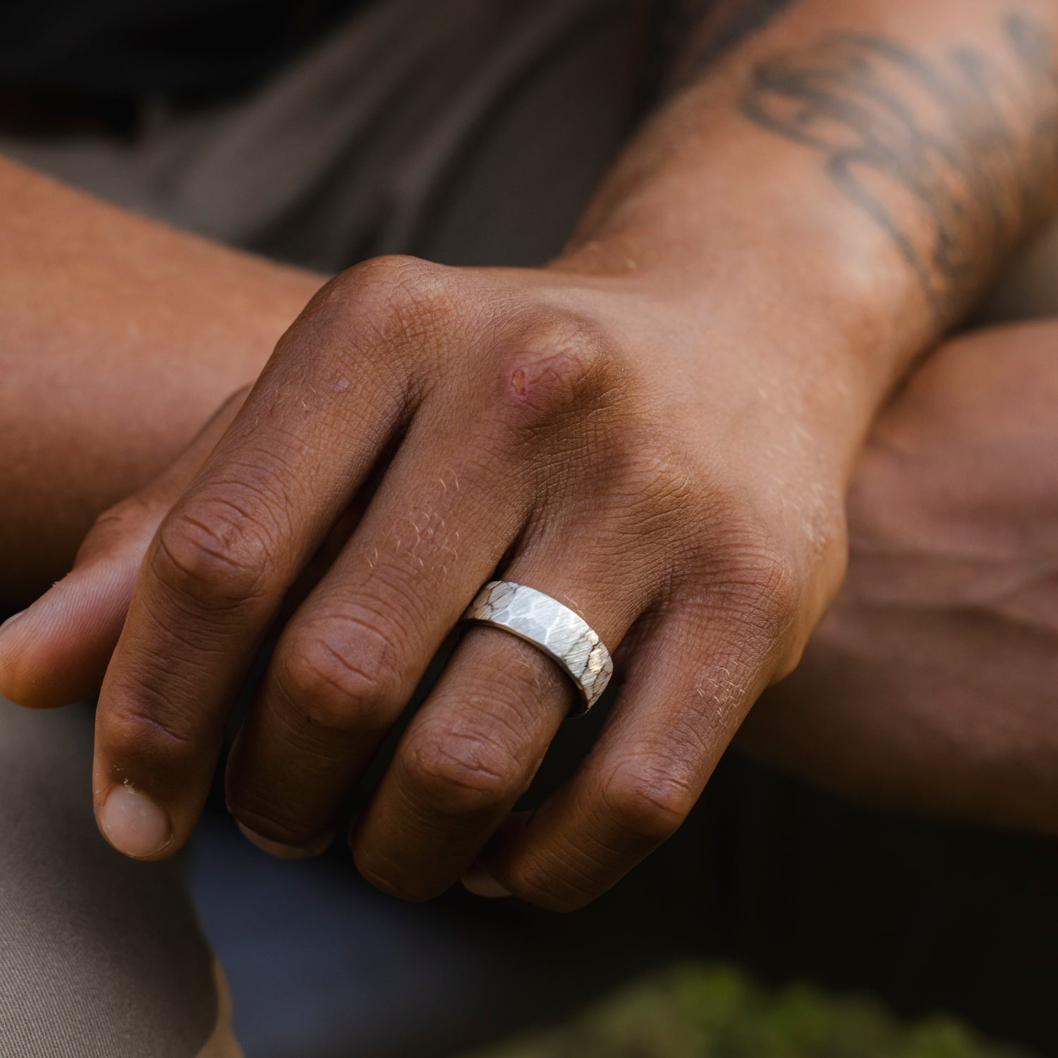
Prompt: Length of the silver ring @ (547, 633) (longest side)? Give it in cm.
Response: 2.2 centimetres

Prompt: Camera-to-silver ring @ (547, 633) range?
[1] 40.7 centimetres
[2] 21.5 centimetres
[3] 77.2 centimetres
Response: 2

